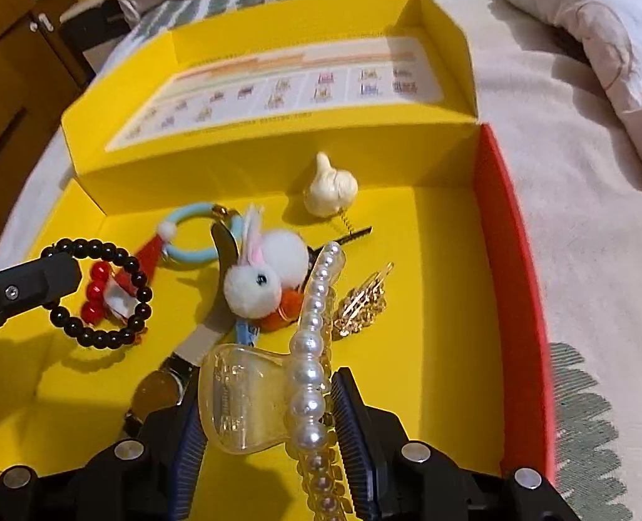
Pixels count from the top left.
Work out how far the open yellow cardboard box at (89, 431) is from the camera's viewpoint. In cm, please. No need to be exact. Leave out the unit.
20
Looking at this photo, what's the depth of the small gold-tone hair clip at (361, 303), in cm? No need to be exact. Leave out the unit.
21
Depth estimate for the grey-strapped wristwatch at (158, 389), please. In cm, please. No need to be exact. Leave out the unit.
19
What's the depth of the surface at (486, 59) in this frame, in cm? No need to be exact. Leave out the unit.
32
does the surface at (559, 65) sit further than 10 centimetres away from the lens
Yes.
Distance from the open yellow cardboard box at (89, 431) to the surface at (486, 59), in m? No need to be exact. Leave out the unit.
0.45
